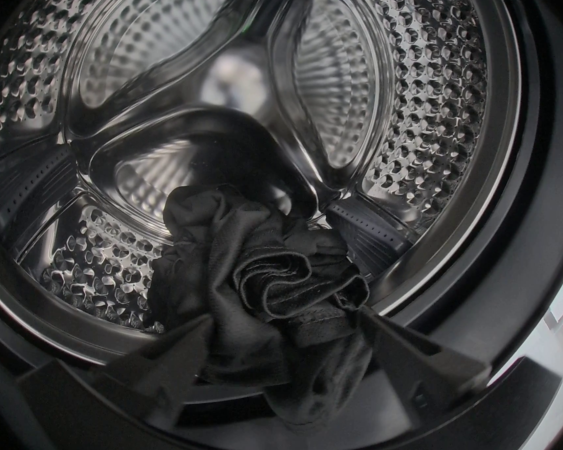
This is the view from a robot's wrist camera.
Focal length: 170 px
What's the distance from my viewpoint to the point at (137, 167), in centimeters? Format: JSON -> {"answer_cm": 18.8}
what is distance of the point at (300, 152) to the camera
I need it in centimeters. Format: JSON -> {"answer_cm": 23.8}
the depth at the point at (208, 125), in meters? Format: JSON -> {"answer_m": 0.178}
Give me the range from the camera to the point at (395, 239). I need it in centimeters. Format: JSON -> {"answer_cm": 17.1}
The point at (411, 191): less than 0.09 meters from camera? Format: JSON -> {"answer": false}
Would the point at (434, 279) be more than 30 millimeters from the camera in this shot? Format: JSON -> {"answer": true}
